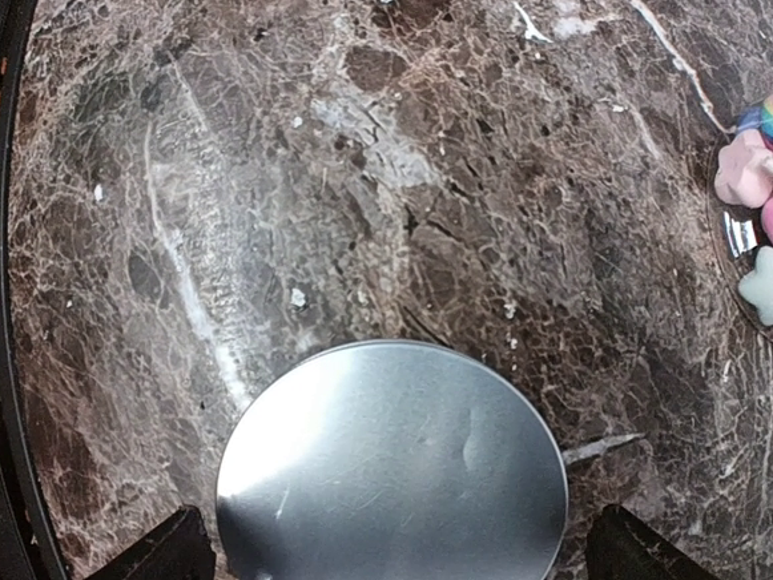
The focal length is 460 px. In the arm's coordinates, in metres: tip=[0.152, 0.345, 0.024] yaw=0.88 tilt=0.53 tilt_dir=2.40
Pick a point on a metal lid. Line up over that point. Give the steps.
Metal lid: pixel (391, 491)
Spot straight below the gripper: (399, 529)
Gap right in the image ~ -0.003 m
Gap up in the image ~ 0.009 m
Image right, in the arm's axes = (cos(yaw), sin(yaw)) = (cos(0.88), sin(0.88)) = (0.637, 0.771)
Image up, in the arm's axes = (-sin(yaw), cos(yaw)) = (-0.771, 0.637)
Move = gap right * image right + gap up * image up = -0.003 * (0.637, 0.771) + 0.009 * (-0.771, 0.637) = (-0.009, 0.003) m
Target = tip + move = (0.152, 0.345) + (-0.009, 0.003) = (0.143, 0.348) m
Distance to move = sqrt((-0.009)**2 + 0.003**2) = 0.009 m
Lined up already (within 0.02 m)? 0.009 < 0.02, so yes
